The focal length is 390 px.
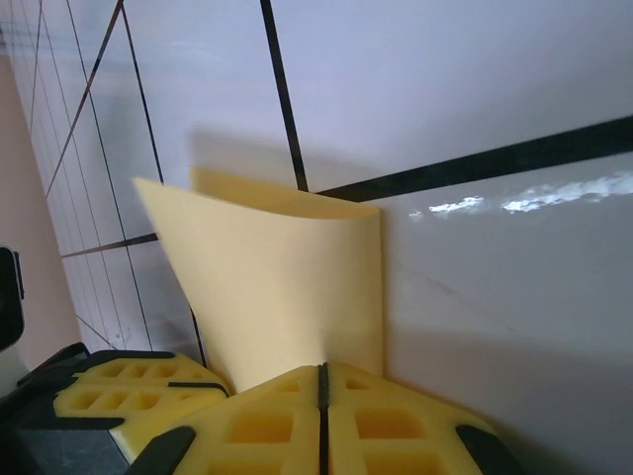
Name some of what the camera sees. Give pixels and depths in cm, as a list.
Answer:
- sheet (288, 287): 10.2 cm

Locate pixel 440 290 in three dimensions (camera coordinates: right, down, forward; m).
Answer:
(0.022, 0.008, 0.068)

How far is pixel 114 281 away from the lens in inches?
12.29

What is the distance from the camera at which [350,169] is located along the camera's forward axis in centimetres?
7.9

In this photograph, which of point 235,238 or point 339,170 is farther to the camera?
point 235,238

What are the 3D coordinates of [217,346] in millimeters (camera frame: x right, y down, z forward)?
(-39, 41, 154)

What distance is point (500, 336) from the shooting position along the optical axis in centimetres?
6.1

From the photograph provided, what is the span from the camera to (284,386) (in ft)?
0.26

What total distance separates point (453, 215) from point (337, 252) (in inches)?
1.10

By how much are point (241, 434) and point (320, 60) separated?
7.4cm

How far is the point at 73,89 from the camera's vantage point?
28.0cm

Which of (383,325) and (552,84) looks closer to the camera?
(552,84)

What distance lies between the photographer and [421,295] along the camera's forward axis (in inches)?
2.82

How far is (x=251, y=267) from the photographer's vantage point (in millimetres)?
113

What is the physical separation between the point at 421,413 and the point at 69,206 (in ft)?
1.54

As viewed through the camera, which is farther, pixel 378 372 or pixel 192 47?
pixel 192 47

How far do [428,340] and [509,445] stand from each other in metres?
0.02

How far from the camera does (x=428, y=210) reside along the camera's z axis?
2.63 inches
